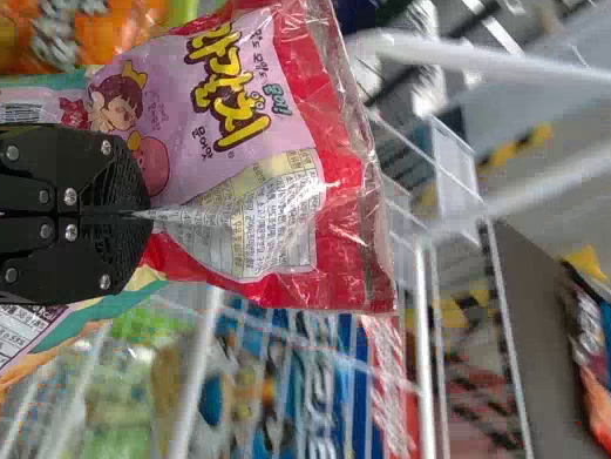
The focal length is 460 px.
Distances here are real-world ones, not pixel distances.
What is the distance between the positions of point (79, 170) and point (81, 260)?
27mm

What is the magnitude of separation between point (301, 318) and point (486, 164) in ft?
5.822

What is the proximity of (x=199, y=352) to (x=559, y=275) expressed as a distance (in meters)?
1.274

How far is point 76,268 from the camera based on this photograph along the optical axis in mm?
136

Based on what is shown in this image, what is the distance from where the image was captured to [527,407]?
0.925m

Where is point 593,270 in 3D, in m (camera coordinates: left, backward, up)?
(-0.902, -1.441, -0.129)

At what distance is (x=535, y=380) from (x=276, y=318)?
759mm

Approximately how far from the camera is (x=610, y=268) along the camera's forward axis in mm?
1542

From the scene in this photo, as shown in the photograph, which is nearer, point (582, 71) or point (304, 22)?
point (304, 22)

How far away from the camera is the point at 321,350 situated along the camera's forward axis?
0.455 m

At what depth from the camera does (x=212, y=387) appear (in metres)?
0.501

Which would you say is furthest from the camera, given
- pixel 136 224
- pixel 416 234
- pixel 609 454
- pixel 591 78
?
pixel 609 454

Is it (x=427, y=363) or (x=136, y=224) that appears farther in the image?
(x=427, y=363)

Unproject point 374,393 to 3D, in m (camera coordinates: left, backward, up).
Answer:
(-0.066, -0.445, -0.156)

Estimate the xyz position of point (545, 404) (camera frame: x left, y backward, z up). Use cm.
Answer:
(-50.3, -97.5, -36.7)

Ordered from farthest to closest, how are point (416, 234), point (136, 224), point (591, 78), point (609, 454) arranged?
point (609, 454), point (416, 234), point (591, 78), point (136, 224)

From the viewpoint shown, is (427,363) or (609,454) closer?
(427,363)

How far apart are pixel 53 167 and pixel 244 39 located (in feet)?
0.261

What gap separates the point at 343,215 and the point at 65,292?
3.55 inches

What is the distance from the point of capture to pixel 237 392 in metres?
0.485

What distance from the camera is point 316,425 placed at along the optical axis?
1.418ft

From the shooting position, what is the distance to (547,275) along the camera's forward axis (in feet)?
4.136

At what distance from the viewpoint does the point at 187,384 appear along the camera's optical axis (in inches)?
12.42
